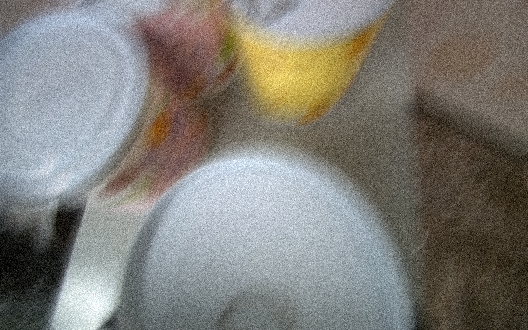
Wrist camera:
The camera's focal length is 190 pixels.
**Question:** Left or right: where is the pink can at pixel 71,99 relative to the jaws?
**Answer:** Left

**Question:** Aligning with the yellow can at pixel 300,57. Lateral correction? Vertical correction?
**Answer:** Right by 1.5 centimeters / up by 9.0 centimeters

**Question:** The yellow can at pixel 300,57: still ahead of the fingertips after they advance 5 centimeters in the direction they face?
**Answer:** No

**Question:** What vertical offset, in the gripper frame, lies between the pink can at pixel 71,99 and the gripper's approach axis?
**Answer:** Up by 7.6 centimeters

